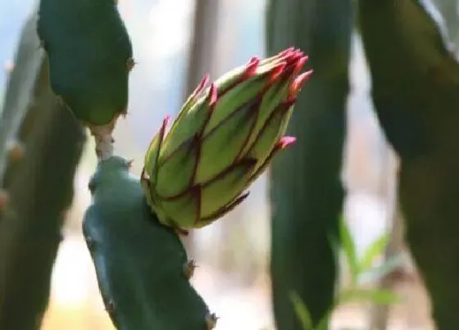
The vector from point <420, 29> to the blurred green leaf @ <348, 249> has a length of 19.2 centimetres.
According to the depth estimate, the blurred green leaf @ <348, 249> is 93.8 centimetres from the camera.
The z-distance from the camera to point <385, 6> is 84.3 centimetres.
